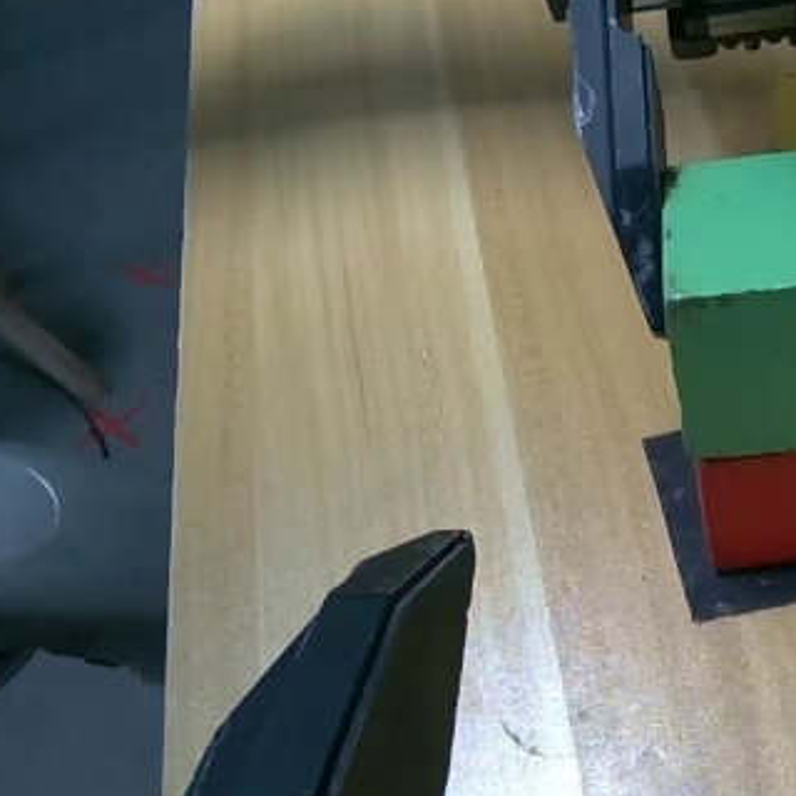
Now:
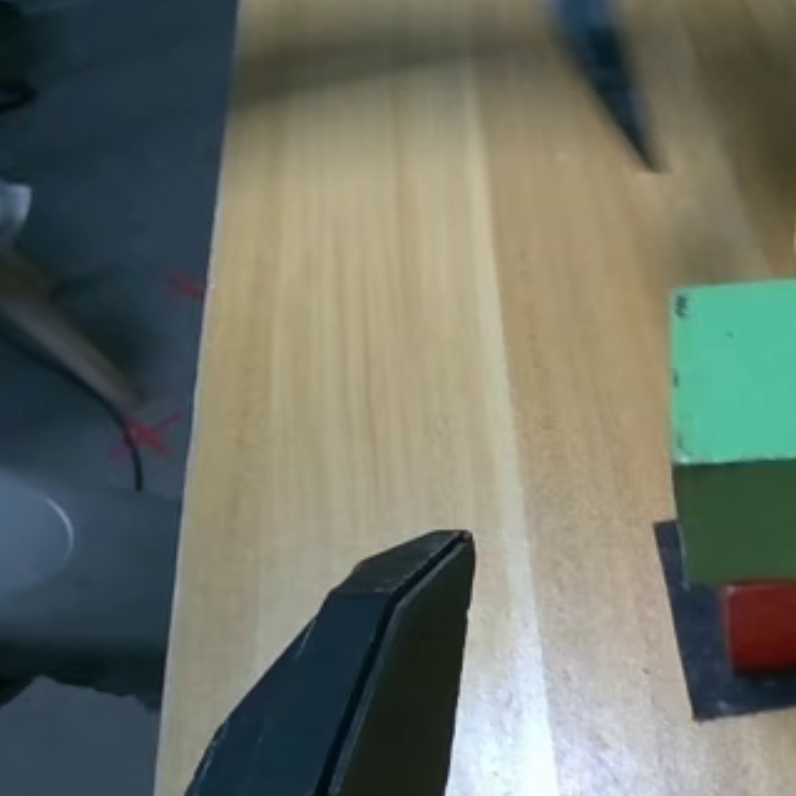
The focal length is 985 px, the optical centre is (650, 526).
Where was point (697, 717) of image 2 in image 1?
[696, 618]
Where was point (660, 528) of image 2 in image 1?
[650, 443]
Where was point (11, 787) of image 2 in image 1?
[0, 783]
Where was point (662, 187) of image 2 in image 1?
hidden
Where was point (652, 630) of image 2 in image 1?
[648, 540]
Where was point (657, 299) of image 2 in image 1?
hidden
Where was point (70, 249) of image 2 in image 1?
[24, 241]
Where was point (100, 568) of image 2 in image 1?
[85, 538]
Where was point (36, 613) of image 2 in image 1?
[23, 584]
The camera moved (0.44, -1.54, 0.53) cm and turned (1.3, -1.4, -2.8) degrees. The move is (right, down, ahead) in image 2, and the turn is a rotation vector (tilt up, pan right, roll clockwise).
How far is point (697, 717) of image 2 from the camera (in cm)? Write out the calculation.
Match in image 1: (696, 618)
Lens distortion: small
Without the rotation = (696, 618) rotated by (-1.3, 1.4, 2.8) degrees = (715, 643)
Parallax in y = 643 - 717 = -74 px
Pixels from centre = 643 - 526 = 117 px
Depth = (focal length * move down - pixels from centre * move ahead) / parallax = (985 * (-1.54) - 117 * 0.53) / (-74) = (-1516.9 - 62.01) / (-74) = -1578.91 / (-74) = 21.3 cm
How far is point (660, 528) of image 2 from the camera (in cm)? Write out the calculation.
Match in image 1: (650, 443)
Lens distortion: small
Without the rotation = (650, 443) rotated by (-1.3, 1.4, 2.8) degrees = (678, 466)
Parallax in y = 466 - 528 = -62 px
Pixels from centre = 466 - 526 = -60 px
Depth = (focal length * move down - pixels from centre * move ahead) / parallax = (985 * (-1.54) - (-60) * 0.53) / (-62) = (-1516.9 - (-31.8)) / (-62) = -1485.1 / (-62) = 24.0 cm
